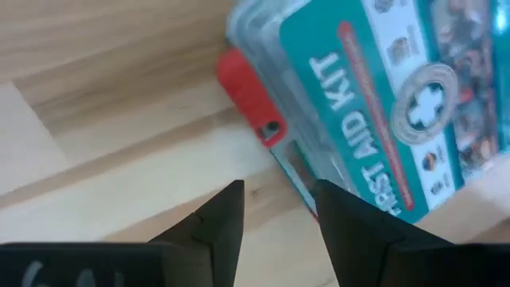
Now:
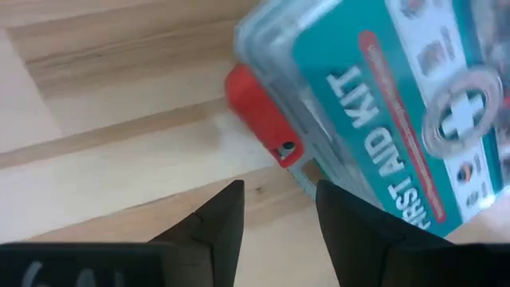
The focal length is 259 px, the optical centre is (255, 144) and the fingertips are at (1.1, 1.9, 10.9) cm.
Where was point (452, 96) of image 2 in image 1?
[417, 88]
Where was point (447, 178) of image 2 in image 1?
[414, 166]
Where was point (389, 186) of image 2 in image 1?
[363, 170]
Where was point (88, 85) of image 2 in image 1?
[91, 119]
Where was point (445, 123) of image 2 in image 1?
[411, 113]
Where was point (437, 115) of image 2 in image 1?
[404, 104]
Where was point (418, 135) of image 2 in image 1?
[389, 121]
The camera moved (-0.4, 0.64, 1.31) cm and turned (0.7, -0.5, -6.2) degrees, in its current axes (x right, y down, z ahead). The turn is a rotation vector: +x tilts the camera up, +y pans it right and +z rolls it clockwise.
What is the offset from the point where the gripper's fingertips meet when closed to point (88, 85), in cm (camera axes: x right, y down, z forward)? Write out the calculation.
Match in image 1: (91, 119)
Lens distortion: small
Without the rotation = (91, 119) rotated by (-0.7, 0.5, 6.2) degrees = (98, 105)
Shift in y = 105 − 85 = 20 px
Pixels from centre = 105 − 144 = -39 px
Depth = (focal length × move down − pixels from centre × move ahead) / shift = (259 × 0.64 − (-39) × 1.31) / 20 = (165.76 − (-51.09)) / 20 = 216.85 / 20 = 10.8 cm
Right of the camera = (x − centre x) × depth / focal length = (88 − 255) × 10.8 / 259 = -7.0 cm
Down from the camera = (y − centre y) × depth / focal length = (85 − 144) × 10.8 / 259 = -2.5 cm
From the fingertips = (right, down, depth) − fingertips = (-7.0, -2.5, 10.8) − (1.1, 1.9, 10.9) = (-8.1, -4.4, -0.1) cm
Between the fingers? no
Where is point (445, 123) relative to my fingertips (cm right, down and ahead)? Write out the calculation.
Match in image 1: (411, 113)
Lens distortion: small
Without the rotation = (411, 113) rotated by (-0.7, 0.5, 6.2) degrees = (416, 133)
Shift in x = 416 − 445 = -29 px
Pixels from centre = 416 − 255 = 161 px
Depth = (focal length × move right − pixels from centre × move ahead) / shift = (259 × (-0.4) − 161 × 1.31) / (-29) = (-103.6 − 210.91) / (-29) = -314.51 / (-29) = 10.8 cm
Right of the camera = (x − centre x) × depth / focal length = (445 − 255) × 10.8 / 259 = 7.9 cm
Down from the camera = (y − centre y) × depth / focal length = (123 − 144) × 10.8 / 259 = -0.9 cm
From the fingertips = (right, down, depth) − fingertips = (7.9, -0.9, 10.8) − (1.1, 1.9, 10.9) = (6.8, -2.8, -0.1) cm
Between the fingers? no
